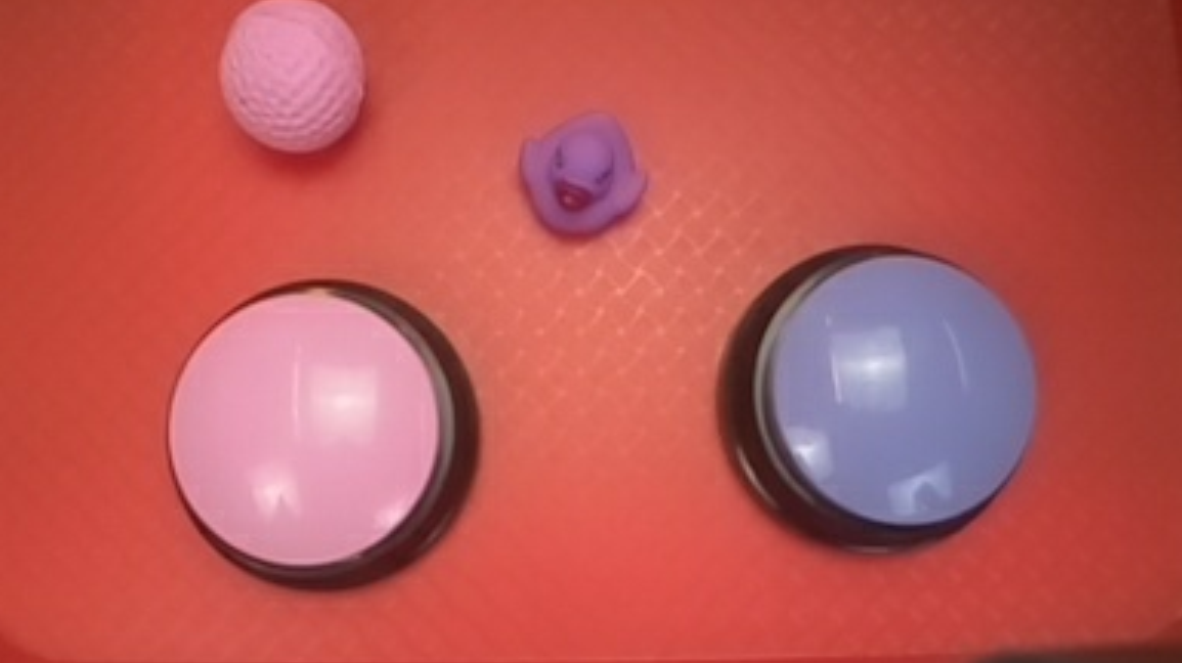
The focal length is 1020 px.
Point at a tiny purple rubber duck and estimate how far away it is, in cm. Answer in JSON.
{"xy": [584, 173], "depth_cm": 26.9}
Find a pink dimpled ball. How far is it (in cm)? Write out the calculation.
Pixel: (296, 75)
Endpoints: (222, 75), (363, 75)
Size in the image = 363 - 222 = 141 px
Actual size ≈ 3.8 cm
Distance = focal length × actual size / size in the image = 1020 × 3.8 / 141 = 27.5 cm
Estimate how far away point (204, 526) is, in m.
0.258
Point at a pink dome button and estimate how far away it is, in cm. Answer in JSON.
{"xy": [314, 431], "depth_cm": 25.2}
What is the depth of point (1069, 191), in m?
0.300
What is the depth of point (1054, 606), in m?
0.290
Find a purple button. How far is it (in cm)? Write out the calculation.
Pixel: (894, 388)
Endpoints: (810, 280), (982, 508)
Size in the image = √((982 - 810)² + (508 - 280)²) = 286 px
Actual size ≈ 7.4 cm
Distance = focal length × actual size / size in the image = 1020 × 7.4 / 286 = 26.4 cm
